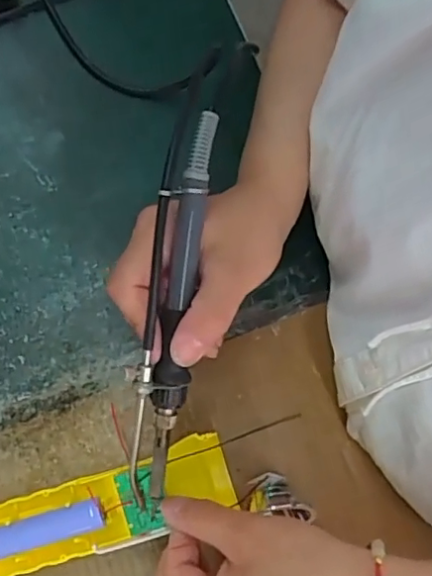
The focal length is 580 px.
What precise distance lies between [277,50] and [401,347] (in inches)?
7.73

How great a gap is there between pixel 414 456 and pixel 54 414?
0.676 ft

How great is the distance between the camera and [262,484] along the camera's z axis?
0.33 meters

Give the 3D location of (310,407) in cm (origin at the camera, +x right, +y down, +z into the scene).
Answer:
(5.7, 7.6, 36.3)

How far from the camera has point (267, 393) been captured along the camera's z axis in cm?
36.3

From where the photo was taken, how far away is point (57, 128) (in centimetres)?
39.5

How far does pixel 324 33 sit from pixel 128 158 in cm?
14.0

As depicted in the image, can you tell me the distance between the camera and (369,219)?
282mm

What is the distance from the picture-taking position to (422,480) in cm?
30.2

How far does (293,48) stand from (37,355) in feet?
0.79

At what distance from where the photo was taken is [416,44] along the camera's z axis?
9.93 inches

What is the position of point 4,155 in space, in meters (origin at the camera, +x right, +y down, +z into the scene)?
(-0.141, -0.086, 0.383)

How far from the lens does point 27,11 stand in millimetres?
400

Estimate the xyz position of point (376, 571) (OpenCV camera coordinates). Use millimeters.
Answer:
(70, 126, 254)

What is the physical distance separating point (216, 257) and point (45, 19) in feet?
0.74

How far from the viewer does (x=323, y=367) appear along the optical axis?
0.37m

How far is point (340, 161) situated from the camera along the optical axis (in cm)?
30.5

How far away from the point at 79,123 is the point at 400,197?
23.0 cm
